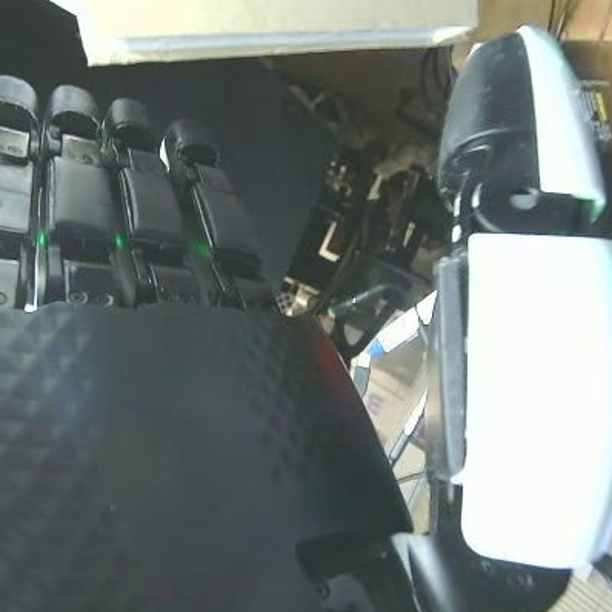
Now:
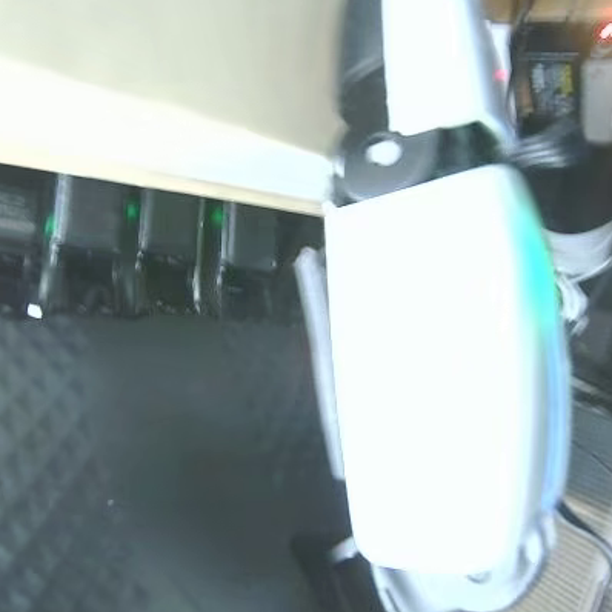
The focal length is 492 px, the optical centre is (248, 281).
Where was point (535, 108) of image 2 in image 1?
hidden
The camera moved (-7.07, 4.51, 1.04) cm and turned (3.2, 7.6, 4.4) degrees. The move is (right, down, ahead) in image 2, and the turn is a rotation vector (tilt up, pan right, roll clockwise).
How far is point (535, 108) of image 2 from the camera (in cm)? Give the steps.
Same point in image 1: hidden, so can't triangulate
Depth by eye ≈ 57.9 cm
